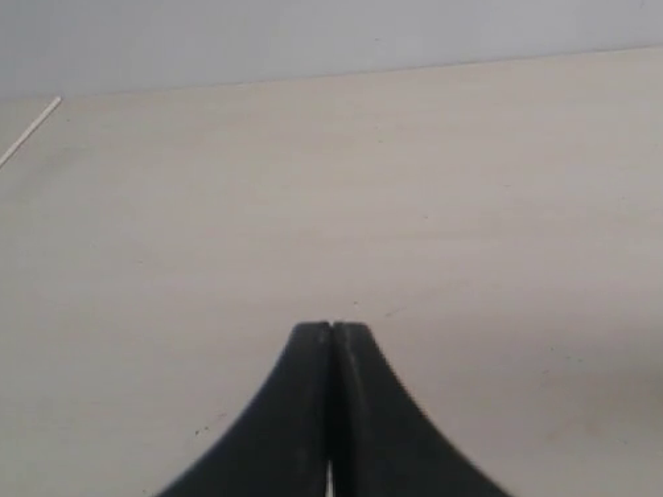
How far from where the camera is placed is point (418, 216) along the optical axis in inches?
18.00

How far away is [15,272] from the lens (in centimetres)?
46.2

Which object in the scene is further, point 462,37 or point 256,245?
point 462,37

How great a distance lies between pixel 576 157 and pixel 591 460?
0.260 meters

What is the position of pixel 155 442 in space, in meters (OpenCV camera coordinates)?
(-0.089, 0.097, 0.337)

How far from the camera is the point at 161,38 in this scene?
647mm

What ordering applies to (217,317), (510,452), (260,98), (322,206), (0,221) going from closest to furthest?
(510,452)
(217,317)
(322,206)
(0,221)
(260,98)

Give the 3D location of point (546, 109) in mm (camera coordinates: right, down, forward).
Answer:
(186, -121, 557)

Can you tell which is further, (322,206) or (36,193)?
(36,193)

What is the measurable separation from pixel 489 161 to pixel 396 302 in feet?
0.556

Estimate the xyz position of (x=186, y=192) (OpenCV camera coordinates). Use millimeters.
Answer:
(-116, -45, 518)

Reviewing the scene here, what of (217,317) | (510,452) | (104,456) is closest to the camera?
(510,452)

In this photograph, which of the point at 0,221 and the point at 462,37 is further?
the point at 462,37

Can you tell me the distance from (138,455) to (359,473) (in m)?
0.287

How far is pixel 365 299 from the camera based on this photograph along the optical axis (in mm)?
399

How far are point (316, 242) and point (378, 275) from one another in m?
0.057

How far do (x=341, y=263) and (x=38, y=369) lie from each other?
19.0 cm

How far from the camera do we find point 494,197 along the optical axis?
46.5 centimetres

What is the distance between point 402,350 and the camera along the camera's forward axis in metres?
0.364

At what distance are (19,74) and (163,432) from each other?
1.662ft

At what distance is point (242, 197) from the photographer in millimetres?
504

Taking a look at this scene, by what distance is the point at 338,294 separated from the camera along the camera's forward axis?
1.327ft

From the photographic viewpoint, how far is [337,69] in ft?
2.161
